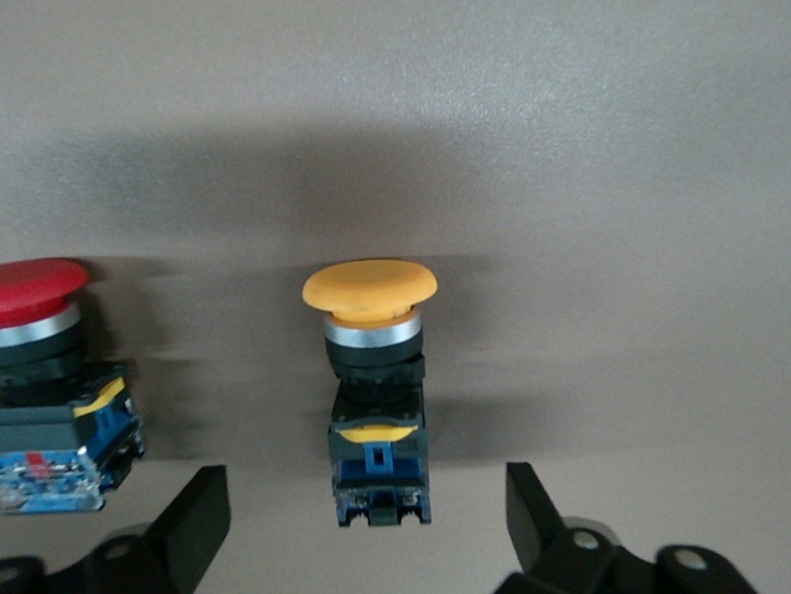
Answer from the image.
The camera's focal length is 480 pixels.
* **measured fingertip distance to the red button at pixel (33, 285):** 11.8cm
* **the yellow button at pixel (361, 290) offset above or below gripper aim (wrist camera):** Up: 6.5cm
* **the yellow button at pixel (361, 290) depth estimate:** 13.4cm
